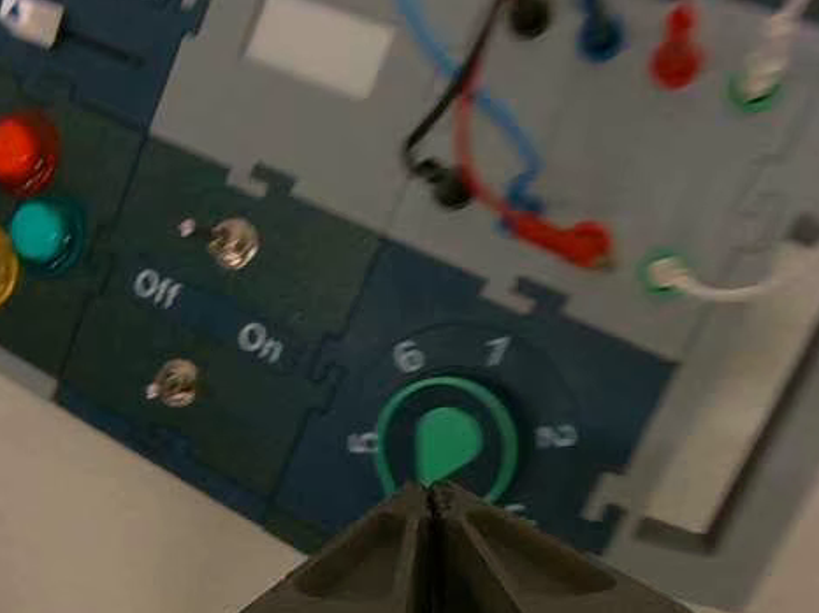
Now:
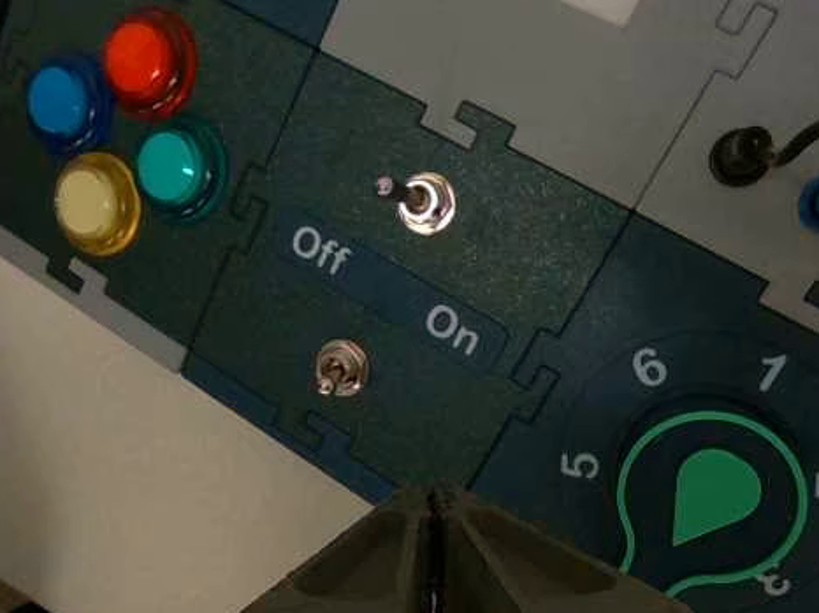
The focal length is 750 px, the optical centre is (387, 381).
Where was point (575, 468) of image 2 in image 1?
[361, 445]
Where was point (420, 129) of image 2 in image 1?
[226, 186]
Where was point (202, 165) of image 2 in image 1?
[64, 229]
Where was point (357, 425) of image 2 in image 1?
[194, 430]
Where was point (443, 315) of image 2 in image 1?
[254, 331]
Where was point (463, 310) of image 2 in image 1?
[268, 325]
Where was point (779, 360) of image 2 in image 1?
[503, 341]
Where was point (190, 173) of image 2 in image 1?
[54, 235]
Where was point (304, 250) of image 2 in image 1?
[145, 289]
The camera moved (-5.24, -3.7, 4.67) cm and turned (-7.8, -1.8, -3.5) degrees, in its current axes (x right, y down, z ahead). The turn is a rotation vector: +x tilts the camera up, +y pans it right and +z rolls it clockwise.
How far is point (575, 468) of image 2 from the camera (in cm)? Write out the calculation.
Same point in image 1: (361, 445)
Lens distortion: small
Corrected for the turn = (361, 445) rotated by (7.8, 1.8, 3.5) degrees = (384, 342)
Parallax in x = 384 − 575 = -191 px
Pixels from centre = 384 − 387 = -3 px
Depth = (focal length × move right − pixels from centre × move ahead) / parallax = (750 × (-5.24) − (-3) × 4.67) / (-191) = (-3930 − (-14.01)) / (-191) = -3915.99 / (-191) = 20.5 cm
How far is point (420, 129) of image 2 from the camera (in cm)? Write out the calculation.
Same point in image 1: (226, 186)
Lens distortion: small
Corrected for the turn = (226, 186) rotated by (7.8, 1.8, 3.5) degrees = (259, 65)
Parallax in x = 259 − 420 = -161 px
Pixels from centre = 259 − 387 = -128 px
Depth = (focal length × move right − pixels from centre × move ahead) / parallax = (750 × (-5.24) − (-128) × 4.67) / (-161) = (-3930 − (-597.76)) / (-161) = -3332.24 / (-161) = 20.7 cm
